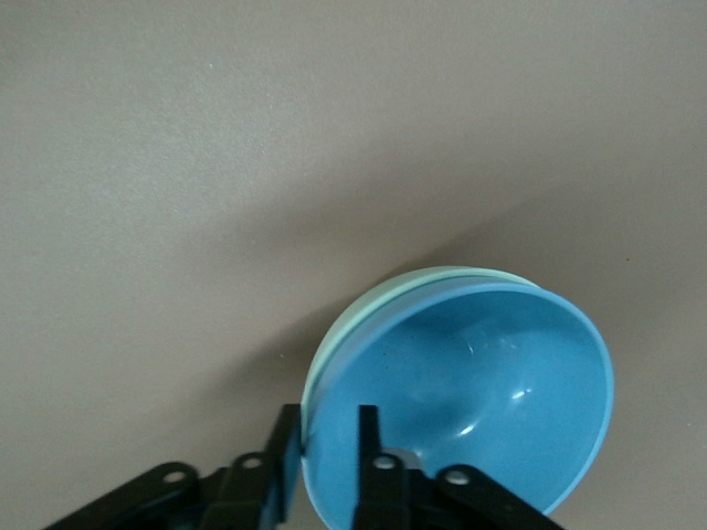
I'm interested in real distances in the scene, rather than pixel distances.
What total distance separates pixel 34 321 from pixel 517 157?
256 mm

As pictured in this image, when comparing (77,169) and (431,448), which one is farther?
(431,448)

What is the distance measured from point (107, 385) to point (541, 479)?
216 millimetres

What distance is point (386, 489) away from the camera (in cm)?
10.4

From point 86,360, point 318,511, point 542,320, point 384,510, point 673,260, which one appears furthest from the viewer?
point 673,260

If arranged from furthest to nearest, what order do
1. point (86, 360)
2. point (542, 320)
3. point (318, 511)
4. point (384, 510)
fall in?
point (86, 360)
point (542, 320)
point (318, 511)
point (384, 510)

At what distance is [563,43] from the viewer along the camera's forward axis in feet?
0.70

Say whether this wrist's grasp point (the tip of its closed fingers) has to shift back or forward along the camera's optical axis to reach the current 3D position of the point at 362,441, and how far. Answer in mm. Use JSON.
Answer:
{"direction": "back", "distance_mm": 30}

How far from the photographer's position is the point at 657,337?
0.26 meters

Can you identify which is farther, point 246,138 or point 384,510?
point 246,138

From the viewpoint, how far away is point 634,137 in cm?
22.9

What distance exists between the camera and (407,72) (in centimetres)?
20.7

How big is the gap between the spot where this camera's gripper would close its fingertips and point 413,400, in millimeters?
72

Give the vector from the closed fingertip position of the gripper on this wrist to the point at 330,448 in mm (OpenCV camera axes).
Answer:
(-1, 17, 25)

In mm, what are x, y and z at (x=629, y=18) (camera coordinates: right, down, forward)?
(138, -128, 215)

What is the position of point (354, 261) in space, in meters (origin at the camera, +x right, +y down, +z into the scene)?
(-0.002, -0.005, 0.223)

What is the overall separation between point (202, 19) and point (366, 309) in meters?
0.15

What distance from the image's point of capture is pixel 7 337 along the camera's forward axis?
0.21m

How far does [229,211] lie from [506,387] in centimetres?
16.4

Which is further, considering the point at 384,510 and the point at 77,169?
the point at 77,169

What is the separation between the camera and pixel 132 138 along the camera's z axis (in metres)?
0.20

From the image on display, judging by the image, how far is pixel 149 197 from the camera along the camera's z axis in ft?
0.67

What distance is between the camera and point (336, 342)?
0.18 m

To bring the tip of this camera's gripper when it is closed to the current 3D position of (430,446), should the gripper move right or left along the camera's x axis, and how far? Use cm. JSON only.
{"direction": "right", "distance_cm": 4.8}

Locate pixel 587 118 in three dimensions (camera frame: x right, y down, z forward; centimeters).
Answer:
(12.1, -8.0, 22.3)

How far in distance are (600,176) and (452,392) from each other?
0.14 meters

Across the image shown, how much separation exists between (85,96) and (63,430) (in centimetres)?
16.7
